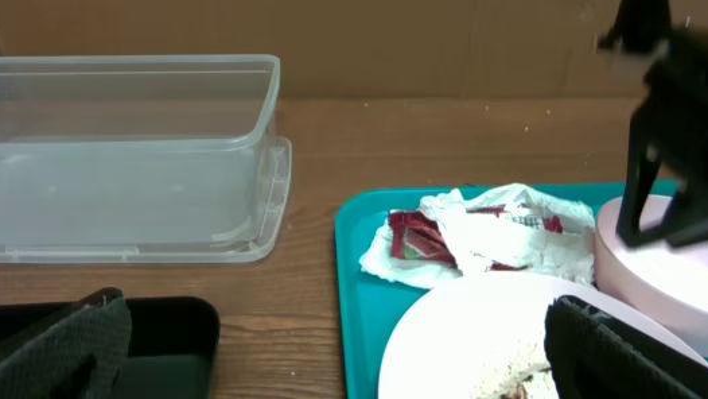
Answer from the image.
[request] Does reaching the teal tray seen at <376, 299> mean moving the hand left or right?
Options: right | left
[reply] right
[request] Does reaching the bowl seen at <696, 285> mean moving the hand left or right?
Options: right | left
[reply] right
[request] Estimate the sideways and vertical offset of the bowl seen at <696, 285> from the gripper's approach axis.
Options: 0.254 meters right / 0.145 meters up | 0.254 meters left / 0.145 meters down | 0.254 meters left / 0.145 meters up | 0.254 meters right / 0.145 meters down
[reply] 0.254 meters right / 0.145 meters down
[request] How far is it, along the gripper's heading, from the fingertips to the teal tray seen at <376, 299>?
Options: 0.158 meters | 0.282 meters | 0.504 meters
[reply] 0.158 meters
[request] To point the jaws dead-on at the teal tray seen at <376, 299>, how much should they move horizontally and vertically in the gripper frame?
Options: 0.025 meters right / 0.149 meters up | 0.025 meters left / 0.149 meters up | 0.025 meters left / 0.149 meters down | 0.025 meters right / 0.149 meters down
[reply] 0.025 meters right / 0.149 meters down
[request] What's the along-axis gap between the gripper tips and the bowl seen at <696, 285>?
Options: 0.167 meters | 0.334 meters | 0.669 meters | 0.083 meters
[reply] 0.167 meters
